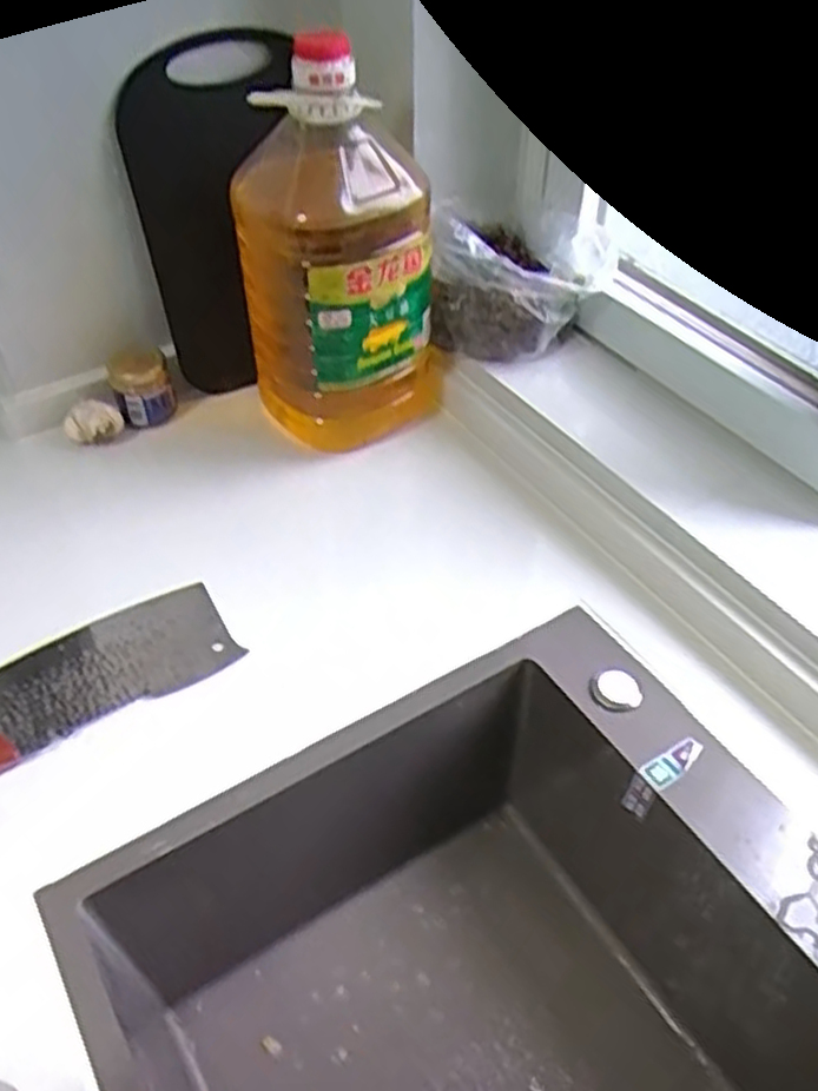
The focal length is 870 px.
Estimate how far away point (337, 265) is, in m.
0.730
